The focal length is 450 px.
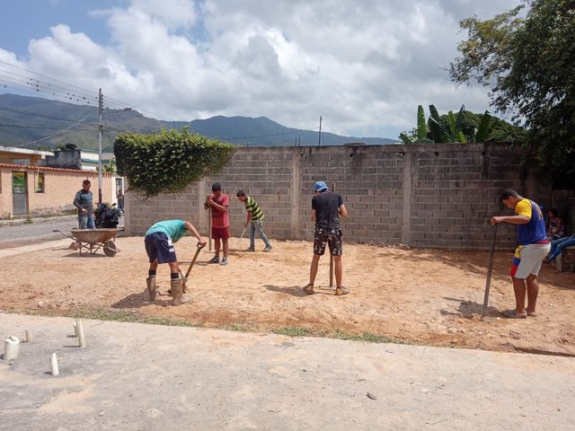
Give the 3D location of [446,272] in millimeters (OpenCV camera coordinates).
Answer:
(3029, 1083, 8516)

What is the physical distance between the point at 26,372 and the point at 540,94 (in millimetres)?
10139

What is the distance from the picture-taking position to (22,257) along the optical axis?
1009 cm

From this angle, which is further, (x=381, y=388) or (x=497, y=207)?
(x=497, y=207)

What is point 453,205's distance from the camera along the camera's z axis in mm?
11094

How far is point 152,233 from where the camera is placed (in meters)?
6.05

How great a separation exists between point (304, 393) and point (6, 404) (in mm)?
2261

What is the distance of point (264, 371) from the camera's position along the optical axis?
157 inches

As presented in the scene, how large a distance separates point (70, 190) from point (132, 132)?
581 inches

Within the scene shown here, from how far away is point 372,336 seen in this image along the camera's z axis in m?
5.04

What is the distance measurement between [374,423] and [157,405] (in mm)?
1599

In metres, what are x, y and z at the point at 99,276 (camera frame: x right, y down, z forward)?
(-3.31, 1.07, 7.89)

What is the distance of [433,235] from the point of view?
11.2m

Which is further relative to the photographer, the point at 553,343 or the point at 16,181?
the point at 16,181

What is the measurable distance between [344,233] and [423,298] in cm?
543

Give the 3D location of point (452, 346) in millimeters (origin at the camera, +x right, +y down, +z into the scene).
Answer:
(1794, 1422, 4879)

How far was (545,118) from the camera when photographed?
928 cm

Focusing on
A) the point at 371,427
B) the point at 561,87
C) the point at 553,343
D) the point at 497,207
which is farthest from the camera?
the point at 497,207

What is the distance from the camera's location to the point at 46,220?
2247 cm

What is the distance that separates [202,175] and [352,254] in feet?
16.8

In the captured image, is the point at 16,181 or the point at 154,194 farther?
the point at 16,181

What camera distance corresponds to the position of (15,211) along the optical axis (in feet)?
72.8

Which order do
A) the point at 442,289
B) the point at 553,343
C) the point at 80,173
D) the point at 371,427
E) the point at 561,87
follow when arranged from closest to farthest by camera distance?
the point at 371,427, the point at 553,343, the point at 442,289, the point at 561,87, the point at 80,173
